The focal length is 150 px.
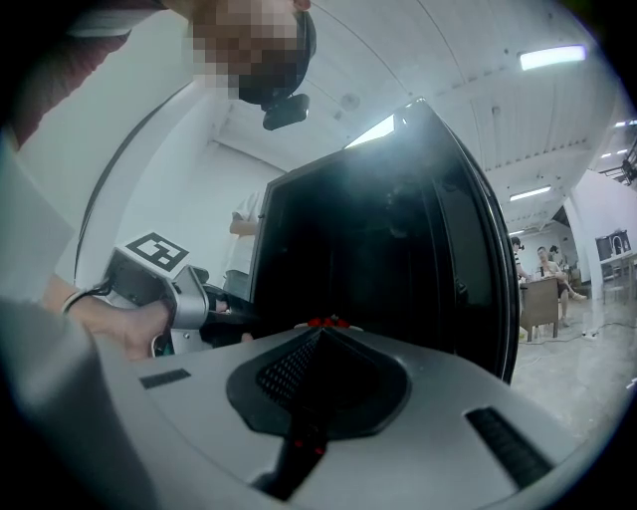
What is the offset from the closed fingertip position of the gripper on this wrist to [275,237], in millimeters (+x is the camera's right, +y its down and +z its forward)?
(-107, -88, 240)

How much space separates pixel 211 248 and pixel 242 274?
1.350 meters

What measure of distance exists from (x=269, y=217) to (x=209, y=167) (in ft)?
7.248

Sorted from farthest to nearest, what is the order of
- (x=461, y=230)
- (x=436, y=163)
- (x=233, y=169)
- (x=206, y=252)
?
(x=233, y=169) → (x=206, y=252) → (x=436, y=163) → (x=461, y=230)

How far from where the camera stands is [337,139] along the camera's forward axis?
6.336 ft

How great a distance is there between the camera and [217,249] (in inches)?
63.01

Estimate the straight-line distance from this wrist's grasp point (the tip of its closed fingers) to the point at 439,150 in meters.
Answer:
0.224

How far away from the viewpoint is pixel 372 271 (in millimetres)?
466

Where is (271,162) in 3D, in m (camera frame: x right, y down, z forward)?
(-0.841, -1.440, 2.155)

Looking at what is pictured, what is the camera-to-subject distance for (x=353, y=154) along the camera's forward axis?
9.86 inches

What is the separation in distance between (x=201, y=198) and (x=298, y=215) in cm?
193.7

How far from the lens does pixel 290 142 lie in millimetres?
1996

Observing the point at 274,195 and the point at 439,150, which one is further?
the point at 274,195

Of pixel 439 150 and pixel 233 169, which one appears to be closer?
pixel 439 150

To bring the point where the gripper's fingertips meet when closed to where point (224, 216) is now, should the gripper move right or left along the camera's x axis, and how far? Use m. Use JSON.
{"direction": "left", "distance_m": 1.263}

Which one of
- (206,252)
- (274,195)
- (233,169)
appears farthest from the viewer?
(233,169)

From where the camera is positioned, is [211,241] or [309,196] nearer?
[309,196]

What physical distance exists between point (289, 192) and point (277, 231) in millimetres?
100

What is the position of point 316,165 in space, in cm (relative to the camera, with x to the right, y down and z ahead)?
(-1.6, -18.2, 29.2)

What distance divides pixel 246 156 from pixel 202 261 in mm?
1694

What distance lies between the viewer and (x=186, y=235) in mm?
1387

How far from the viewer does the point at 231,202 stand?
5.856 ft

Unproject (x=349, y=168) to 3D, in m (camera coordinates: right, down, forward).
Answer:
(0.052, -0.164, 0.272)

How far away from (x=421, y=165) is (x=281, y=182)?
11.75 inches

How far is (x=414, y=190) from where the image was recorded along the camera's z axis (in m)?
0.214

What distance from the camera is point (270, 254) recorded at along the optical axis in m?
0.331
